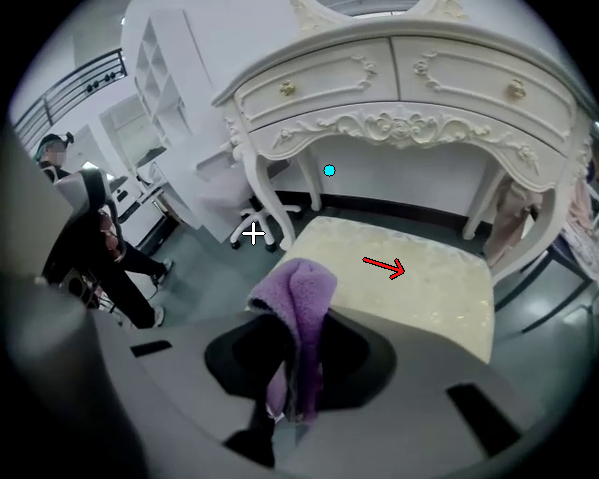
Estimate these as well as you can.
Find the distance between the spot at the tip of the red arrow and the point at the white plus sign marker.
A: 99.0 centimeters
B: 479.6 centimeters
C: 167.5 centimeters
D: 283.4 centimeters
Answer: A: 99.0 centimeters
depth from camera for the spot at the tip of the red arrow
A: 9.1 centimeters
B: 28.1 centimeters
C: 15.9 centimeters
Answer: C: 15.9 centimeters
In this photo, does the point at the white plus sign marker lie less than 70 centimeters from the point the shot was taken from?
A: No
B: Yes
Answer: A: No
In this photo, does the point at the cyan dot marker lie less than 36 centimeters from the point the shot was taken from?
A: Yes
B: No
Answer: B: No
